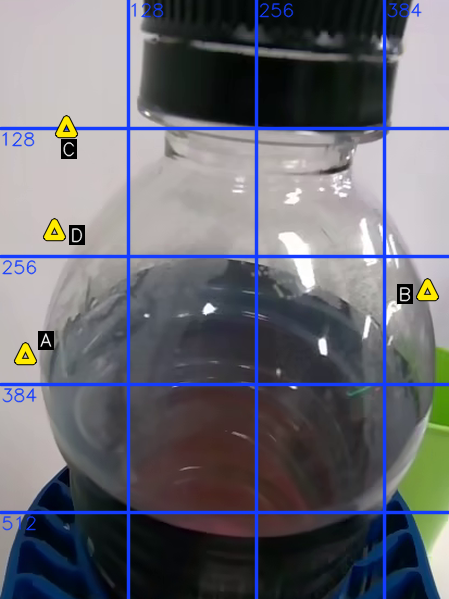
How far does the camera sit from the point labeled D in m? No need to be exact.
roughly 0.27 m

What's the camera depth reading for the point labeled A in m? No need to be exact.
roughly 0.28 m

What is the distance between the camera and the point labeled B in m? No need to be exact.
roughly 0.80 m

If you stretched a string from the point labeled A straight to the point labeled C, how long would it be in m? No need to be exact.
roughly 0.15 m

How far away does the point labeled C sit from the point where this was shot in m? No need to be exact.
roughly 0.25 m

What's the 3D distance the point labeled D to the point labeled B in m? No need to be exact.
roughly 0.72 m

